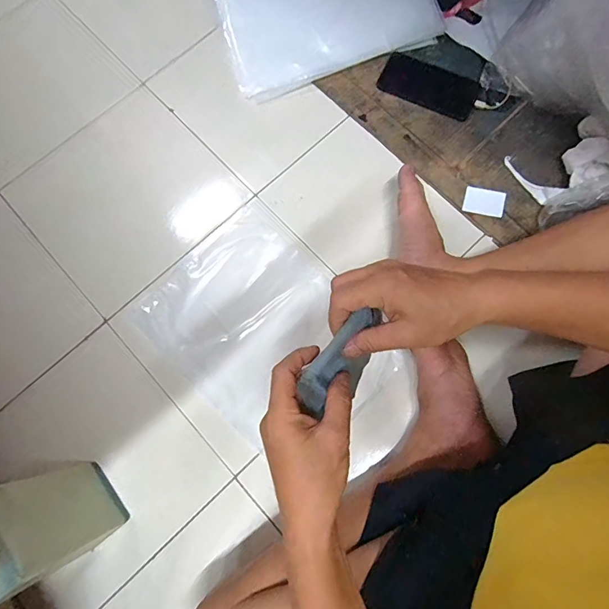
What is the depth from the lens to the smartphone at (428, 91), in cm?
66.6
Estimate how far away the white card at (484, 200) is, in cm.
62.2
